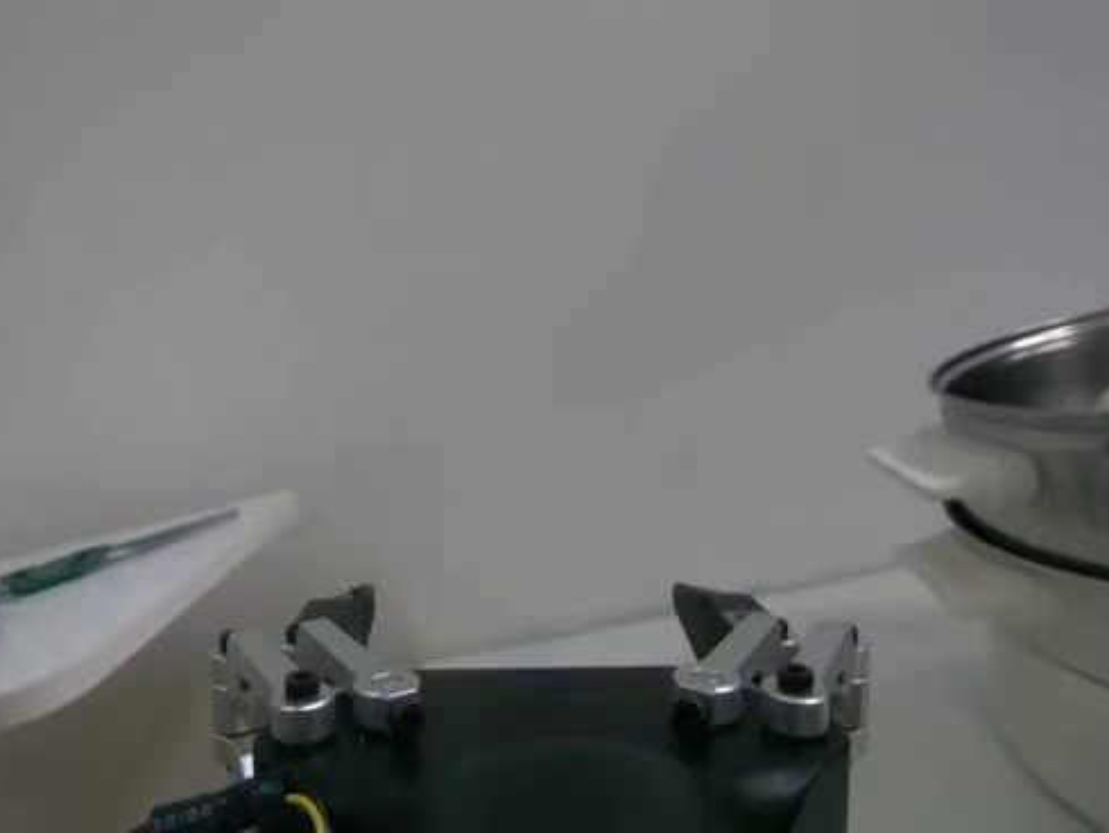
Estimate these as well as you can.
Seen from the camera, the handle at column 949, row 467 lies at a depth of 34.3 cm.
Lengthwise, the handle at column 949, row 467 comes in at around 7.0 cm.
